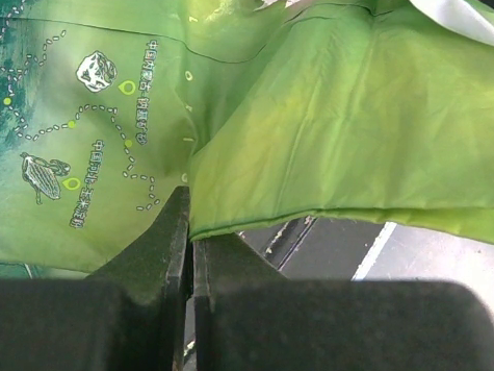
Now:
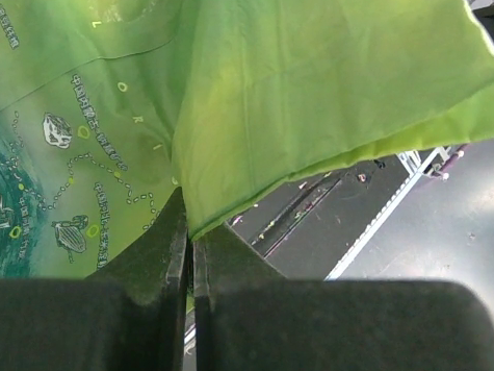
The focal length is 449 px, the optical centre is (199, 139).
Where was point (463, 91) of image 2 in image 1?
moved
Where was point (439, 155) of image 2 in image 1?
hidden
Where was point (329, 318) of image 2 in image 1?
on the gripper
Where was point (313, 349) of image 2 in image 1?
on the gripper
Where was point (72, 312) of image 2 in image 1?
on the gripper
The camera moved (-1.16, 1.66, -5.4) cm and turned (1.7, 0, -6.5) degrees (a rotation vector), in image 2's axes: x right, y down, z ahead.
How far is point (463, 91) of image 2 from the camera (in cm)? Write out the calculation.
In image 1: it moved, so can't triangulate
Depth ≈ 9.8 cm
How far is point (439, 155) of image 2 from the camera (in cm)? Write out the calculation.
In image 1: hidden, so can't triangulate
Depth ≈ 54.3 cm
